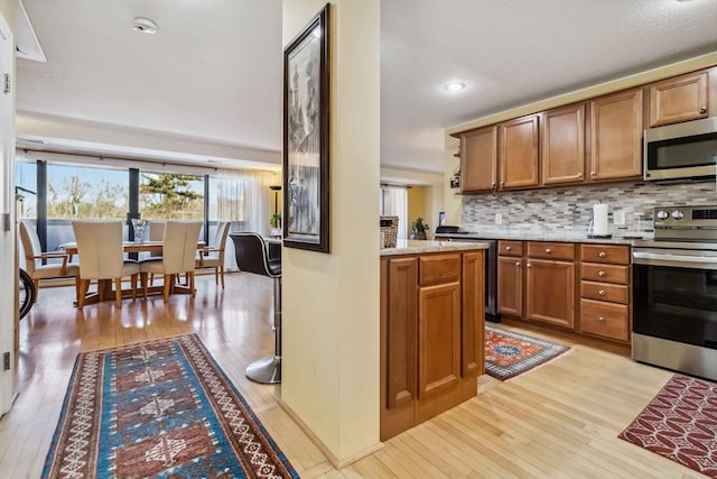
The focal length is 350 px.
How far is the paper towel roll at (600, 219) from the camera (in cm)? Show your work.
Edge pixels: (599, 202), (601, 236)
True span ≈ 28.8 cm
Span in the image = √((601 - 599)² + (236 - 202)²) = 34 px
Depth = focal length · true span / span in the image = 350 · 28.8 / 34 = 296.5 cm
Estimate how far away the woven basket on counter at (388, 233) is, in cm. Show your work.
Edge pixels: (389, 215), (389, 247)
True span ≈ 17.2 cm
Span in the image = 247 - 215 = 32 px
Depth = focal length · true span / span in the image = 350 · 17.2 / 32 = 188.1 cm
